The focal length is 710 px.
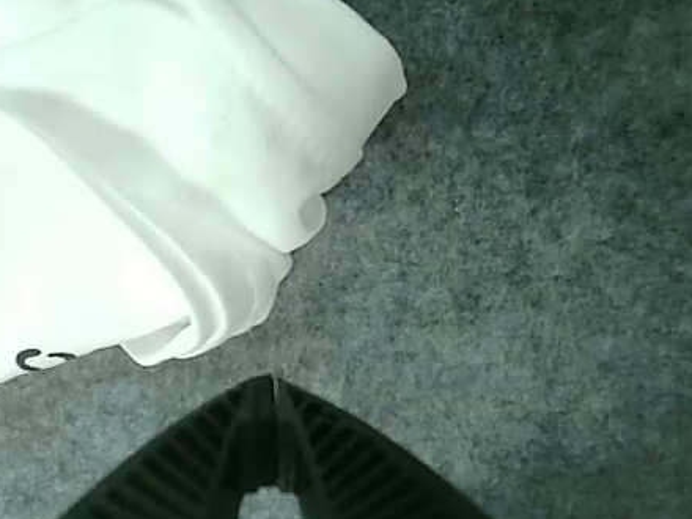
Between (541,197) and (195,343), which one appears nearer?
(195,343)

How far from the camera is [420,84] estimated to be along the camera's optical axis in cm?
18.6

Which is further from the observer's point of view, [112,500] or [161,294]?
[161,294]

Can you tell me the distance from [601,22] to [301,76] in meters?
0.083

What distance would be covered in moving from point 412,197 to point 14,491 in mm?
155

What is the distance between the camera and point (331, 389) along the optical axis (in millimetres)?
210

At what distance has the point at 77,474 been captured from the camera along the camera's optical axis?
0.716ft

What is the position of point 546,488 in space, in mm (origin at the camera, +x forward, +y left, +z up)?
(223, -62, -71)

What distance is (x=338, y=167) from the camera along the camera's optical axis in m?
0.159

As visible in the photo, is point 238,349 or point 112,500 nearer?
point 112,500

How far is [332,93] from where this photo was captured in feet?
0.504

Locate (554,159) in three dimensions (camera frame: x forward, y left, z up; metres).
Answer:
(0.194, -0.056, 0.027)

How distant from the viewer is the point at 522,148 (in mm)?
192

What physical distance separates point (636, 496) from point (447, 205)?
113 mm

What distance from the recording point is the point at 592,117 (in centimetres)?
19.1

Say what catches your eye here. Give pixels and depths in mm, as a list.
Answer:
- white shirt (52, 134): 146 mm

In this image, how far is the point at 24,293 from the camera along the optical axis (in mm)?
162
